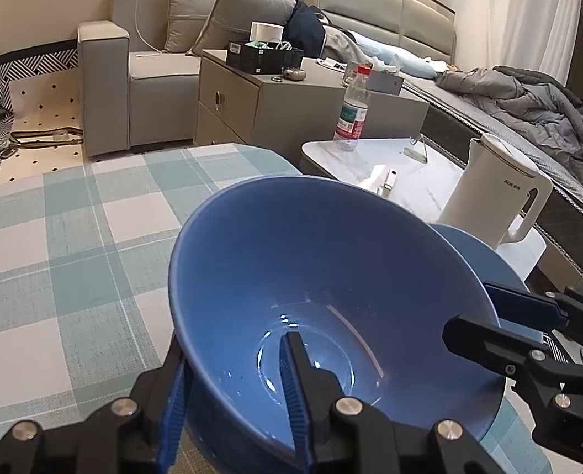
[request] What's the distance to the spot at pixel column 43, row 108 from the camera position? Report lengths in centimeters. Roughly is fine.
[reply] Approximately 146 centimeters.
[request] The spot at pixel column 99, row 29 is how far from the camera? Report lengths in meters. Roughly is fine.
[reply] Approximately 1.07 meters.
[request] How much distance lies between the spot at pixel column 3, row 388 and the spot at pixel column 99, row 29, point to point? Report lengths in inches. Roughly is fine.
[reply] Approximately 58 inches.
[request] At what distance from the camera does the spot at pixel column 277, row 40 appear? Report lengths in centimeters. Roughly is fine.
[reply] Approximately 97 centimeters.
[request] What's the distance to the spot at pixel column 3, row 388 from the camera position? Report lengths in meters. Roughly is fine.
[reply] Approximately 0.17 meters.
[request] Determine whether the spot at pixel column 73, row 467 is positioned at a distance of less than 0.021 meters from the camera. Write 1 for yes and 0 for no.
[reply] 0
